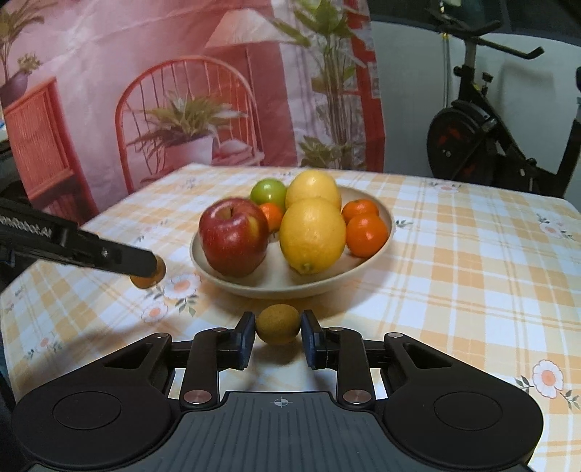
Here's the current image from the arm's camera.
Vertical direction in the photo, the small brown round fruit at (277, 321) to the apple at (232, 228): up.
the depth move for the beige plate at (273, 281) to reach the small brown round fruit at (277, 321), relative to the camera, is closer
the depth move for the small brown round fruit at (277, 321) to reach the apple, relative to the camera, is farther
